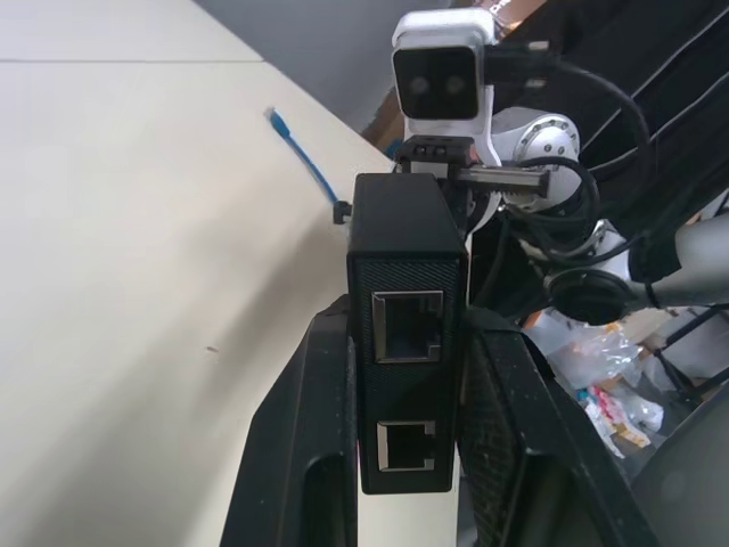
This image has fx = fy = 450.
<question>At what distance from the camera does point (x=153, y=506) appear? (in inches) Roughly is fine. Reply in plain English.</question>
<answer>Roughly 7 in from the viewpoint.</answer>
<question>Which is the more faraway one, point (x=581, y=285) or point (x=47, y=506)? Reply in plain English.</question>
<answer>That's point (x=581, y=285).</answer>
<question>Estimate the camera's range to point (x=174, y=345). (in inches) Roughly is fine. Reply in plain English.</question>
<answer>About 9 in.</answer>
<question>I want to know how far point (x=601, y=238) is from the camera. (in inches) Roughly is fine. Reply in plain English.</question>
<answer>Estimated at 15 in.</answer>
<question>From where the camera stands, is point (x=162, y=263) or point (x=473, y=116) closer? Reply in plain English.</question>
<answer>That's point (x=473, y=116).</answer>
